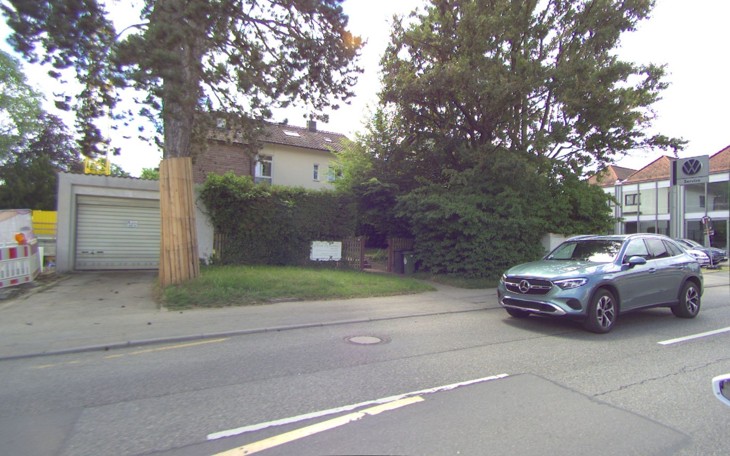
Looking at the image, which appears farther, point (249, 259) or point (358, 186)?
point (358, 186)

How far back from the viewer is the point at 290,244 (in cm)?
1394

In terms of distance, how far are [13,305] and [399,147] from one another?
12835 millimetres

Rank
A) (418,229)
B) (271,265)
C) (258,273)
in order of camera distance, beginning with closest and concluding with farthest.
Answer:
1. (258,273)
2. (271,265)
3. (418,229)

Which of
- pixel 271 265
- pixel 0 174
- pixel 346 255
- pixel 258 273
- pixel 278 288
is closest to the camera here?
pixel 278 288

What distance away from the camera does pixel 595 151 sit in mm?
13909

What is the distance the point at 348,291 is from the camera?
9.28 meters

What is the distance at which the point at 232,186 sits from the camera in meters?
13.0

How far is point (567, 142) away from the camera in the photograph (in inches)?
536

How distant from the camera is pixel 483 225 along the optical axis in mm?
12189

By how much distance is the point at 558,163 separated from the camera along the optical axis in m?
14.9

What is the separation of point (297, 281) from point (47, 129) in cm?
8620

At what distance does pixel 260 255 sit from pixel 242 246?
717 mm

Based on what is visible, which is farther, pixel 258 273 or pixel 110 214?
pixel 110 214

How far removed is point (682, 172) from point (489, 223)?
12.2m

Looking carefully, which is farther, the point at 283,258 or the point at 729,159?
the point at 729,159

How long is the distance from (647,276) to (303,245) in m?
10.9

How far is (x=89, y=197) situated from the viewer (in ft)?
40.3

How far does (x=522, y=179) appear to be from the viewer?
39.5 ft

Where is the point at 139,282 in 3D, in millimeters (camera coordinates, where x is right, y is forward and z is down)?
(-6098, 9997, 1325)

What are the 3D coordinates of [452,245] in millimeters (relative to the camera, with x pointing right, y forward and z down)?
(2903, 12884, 487)

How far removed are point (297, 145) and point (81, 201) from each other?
635 inches

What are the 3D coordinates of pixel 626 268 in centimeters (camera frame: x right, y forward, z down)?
(457, 662, 64)
